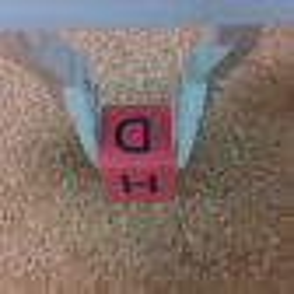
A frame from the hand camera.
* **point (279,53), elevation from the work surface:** 0.0 inches
